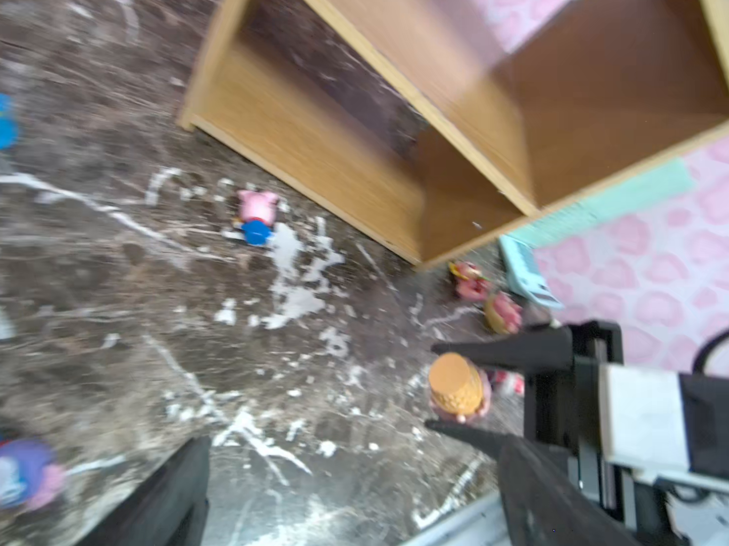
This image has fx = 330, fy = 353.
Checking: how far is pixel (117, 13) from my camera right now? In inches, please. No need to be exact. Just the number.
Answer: 12
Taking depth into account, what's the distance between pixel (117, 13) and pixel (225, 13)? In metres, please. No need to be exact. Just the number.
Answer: 0.16
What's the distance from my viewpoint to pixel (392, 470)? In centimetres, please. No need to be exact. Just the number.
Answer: 34
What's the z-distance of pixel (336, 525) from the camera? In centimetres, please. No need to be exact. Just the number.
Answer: 29
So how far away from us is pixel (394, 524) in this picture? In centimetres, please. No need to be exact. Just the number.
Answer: 33
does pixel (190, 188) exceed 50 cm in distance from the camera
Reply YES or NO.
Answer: NO
